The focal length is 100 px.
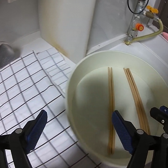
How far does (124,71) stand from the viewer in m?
0.297

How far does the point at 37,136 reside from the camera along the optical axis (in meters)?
0.077

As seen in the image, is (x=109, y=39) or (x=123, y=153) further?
(x=109, y=39)

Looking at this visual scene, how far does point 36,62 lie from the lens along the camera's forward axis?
297 mm

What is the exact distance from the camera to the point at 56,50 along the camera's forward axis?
33.2 cm

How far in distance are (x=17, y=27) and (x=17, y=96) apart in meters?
0.288

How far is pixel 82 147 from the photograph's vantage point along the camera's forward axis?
0.188m

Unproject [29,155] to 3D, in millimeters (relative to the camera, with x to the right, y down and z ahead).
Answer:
(-123, 165, 158)

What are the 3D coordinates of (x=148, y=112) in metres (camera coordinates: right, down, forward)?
(0.183, 0.079, 0.230)

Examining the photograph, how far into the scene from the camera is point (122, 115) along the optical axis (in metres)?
0.221

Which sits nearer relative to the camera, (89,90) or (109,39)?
(89,90)

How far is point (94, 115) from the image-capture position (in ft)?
0.704

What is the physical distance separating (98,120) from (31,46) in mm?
395

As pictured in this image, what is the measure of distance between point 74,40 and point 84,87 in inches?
5.39

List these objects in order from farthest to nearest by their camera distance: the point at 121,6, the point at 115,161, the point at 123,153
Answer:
the point at 121,6 > the point at 123,153 > the point at 115,161

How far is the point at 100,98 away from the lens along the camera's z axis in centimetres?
23.9

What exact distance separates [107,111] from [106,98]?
0.034 m

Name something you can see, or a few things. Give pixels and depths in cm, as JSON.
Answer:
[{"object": "checked cloth", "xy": [14, 90], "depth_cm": 24.3}]
